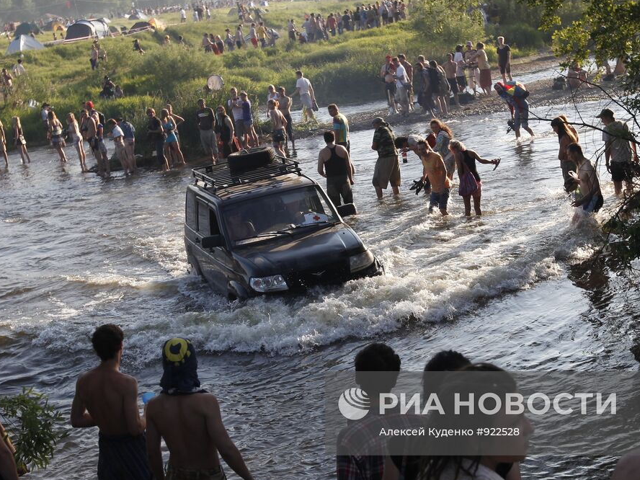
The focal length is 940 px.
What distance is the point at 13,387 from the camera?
11531 mm

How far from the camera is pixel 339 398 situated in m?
9.33

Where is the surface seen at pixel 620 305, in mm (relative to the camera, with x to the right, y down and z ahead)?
(3402, 747, 10610)

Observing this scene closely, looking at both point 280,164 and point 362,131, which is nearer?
point 280,164

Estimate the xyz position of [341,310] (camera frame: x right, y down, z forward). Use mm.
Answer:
(269, 858, 11457)

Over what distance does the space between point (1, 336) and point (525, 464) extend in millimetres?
8993

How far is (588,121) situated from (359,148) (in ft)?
23.3

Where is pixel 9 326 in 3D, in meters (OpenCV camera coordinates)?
(-4.75, 1.31, 14.35)

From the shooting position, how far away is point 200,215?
13.2 m

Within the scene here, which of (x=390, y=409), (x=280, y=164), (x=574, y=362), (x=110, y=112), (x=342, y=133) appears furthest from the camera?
(x=110, y=112)

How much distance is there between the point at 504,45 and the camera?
33.2 meters

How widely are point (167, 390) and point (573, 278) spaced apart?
26.3 feet

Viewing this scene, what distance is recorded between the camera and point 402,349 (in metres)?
10.5

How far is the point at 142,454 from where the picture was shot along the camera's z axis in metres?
5.96

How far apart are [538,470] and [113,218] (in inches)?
659

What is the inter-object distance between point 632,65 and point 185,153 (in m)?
21.9

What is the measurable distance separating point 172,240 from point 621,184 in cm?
872

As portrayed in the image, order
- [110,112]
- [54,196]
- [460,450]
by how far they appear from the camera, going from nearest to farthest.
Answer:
[460,450]
[54,196]
[110,112]

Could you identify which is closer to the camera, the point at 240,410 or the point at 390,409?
the point at 390,409

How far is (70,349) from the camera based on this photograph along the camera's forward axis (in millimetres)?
12673

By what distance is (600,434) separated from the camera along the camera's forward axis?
7514 millimetres

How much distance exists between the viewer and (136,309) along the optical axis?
14.0m
